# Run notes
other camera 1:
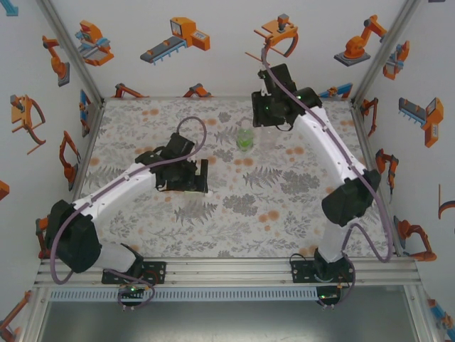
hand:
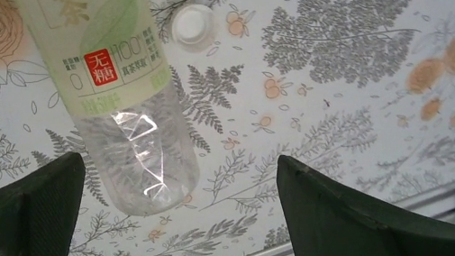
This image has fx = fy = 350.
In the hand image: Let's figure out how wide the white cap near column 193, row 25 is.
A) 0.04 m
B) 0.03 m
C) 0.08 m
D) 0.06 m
B
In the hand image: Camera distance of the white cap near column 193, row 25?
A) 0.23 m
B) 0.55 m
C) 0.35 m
A
